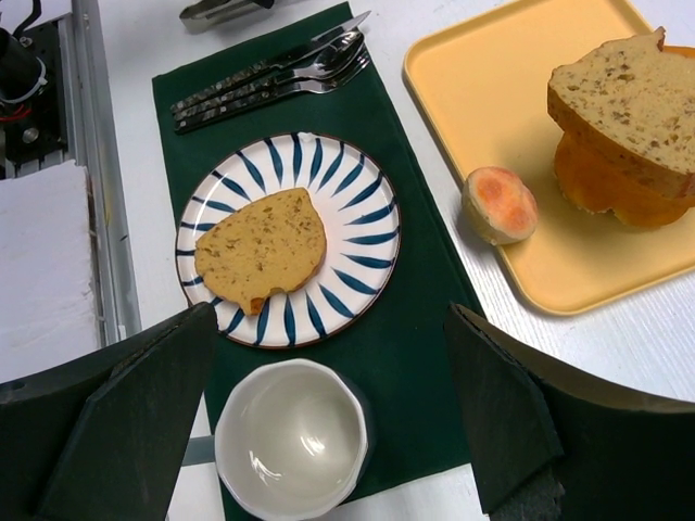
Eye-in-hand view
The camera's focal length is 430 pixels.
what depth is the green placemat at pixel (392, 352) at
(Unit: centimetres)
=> About 33.2 cm from the camera.
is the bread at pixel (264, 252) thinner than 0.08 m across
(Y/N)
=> N
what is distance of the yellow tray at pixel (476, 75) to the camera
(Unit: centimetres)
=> 41.6 cm.
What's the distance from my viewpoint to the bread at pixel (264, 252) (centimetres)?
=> It's 35.2 cm away.
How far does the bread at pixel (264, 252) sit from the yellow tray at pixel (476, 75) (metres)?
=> It comes to 0.271 m.
